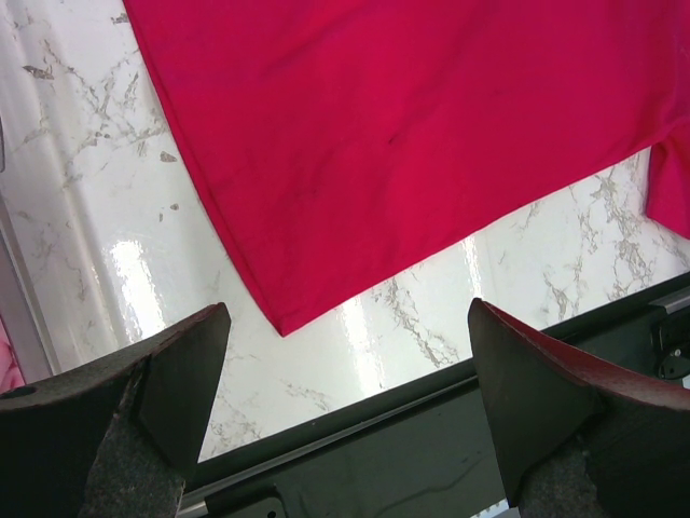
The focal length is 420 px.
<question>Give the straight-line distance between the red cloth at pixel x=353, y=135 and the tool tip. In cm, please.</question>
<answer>21.1</answer>
